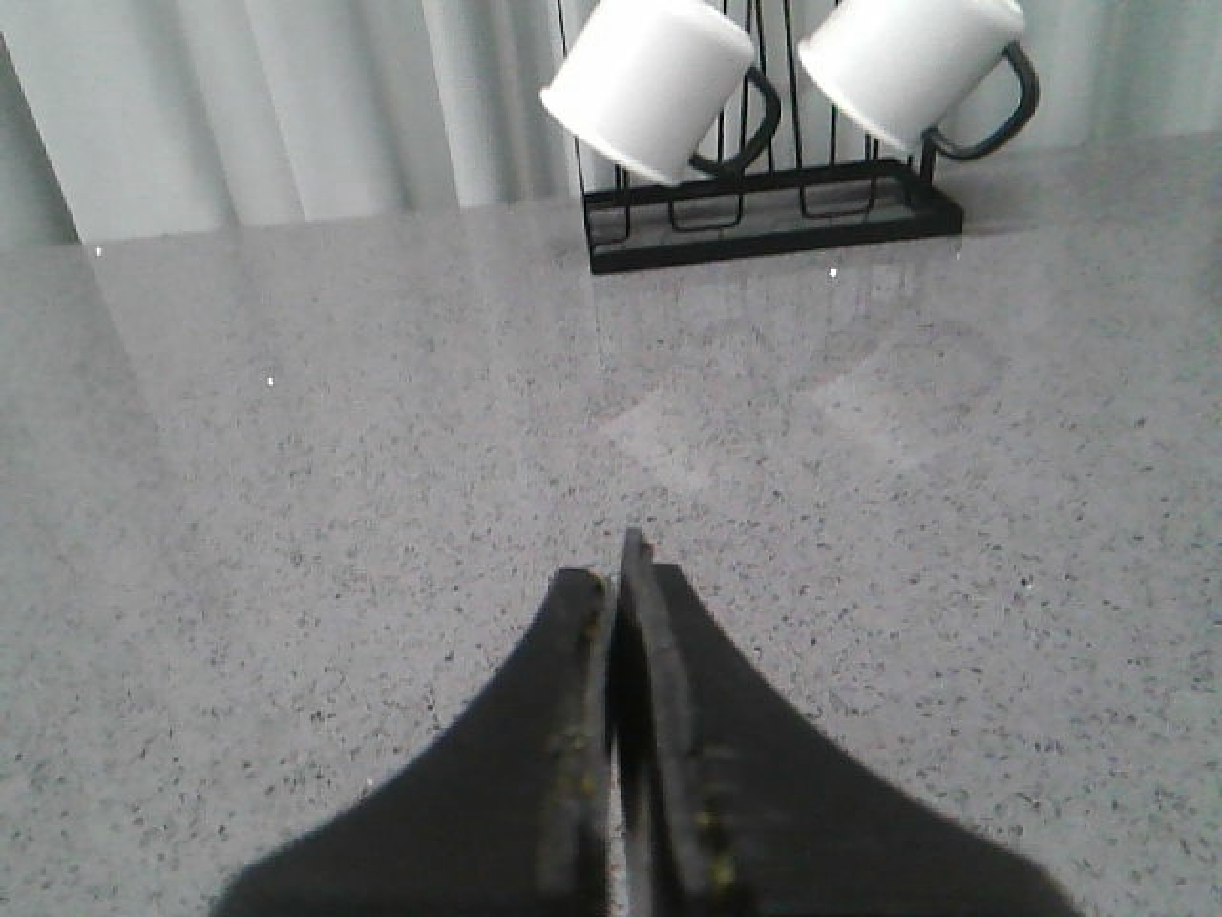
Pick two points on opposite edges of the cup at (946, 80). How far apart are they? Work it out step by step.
Physical size ≈ 11.5 cm
Opposite edges: (814, 80), (1037, 80)
Size in pixels = 1037 - 814 = 223 px
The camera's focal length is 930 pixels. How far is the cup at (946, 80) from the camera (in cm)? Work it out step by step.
Depth = focal length · physical size / size in pixels = 930 · 11.5 / 223 = 48.0 cm
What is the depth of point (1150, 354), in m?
0.418
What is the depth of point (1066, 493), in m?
0.338
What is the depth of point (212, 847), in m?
0.245
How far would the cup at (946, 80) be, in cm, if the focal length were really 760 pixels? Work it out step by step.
Depth = focal length · physical size / size in pixels = 760 · 11.5 / 223 = 39.2 cm
